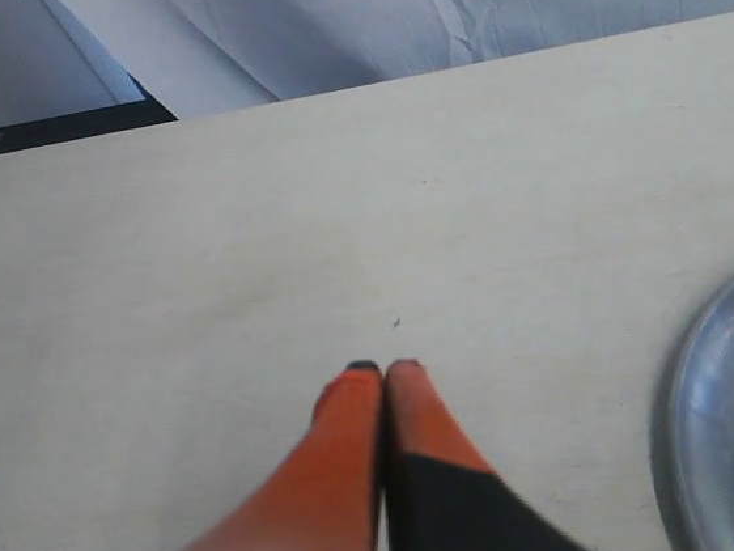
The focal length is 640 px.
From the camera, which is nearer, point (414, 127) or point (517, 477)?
point (517, 477)

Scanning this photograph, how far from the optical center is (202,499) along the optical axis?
0.328m

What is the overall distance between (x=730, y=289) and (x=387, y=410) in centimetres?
28.8

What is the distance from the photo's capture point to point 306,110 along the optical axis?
1.634 ft

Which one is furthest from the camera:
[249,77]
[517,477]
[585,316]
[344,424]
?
[249,77]

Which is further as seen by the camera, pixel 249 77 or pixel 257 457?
pixel 249 77

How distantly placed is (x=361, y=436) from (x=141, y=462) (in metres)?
0.294

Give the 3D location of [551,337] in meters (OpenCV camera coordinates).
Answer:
(0.096, 0.032, 0.338)

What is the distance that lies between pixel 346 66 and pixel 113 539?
47.0 cm

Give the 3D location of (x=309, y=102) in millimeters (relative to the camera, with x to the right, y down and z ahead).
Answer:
(-46, -137, 503)

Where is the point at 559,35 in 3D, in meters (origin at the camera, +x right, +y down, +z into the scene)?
(0.184, -0.230, 0.605)

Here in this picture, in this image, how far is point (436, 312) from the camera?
0.362m

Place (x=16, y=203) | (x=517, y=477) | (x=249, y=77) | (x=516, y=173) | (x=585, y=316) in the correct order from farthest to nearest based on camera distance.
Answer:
1. (x=249, y=77)
2. (x=16, y=203)
3. (x=516, y=173)
4. (x=585, y=316)
5. (x=517, y=477)

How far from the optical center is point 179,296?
411 mm

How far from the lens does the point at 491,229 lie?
15.29 inches

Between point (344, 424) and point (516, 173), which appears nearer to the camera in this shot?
point (344, 424)

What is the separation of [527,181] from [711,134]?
0.115 meters

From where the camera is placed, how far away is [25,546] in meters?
0.334

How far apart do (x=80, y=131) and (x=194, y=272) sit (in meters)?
0.584

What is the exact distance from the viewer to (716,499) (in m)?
0.273

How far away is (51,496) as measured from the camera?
0.347m

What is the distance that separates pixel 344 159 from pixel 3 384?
256 millimetres

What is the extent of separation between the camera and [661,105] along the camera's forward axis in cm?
41.9
